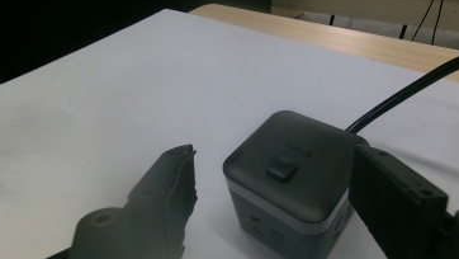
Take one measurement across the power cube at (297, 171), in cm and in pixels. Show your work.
True size ≈ 7.8 cm
Edge pixels: (258, 239), (326, 123)
Apparent size = √((326 - 258)² + (239 - 123)²) = 134 px
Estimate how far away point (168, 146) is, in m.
0.243
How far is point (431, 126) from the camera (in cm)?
21.7
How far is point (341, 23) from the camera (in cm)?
137.3
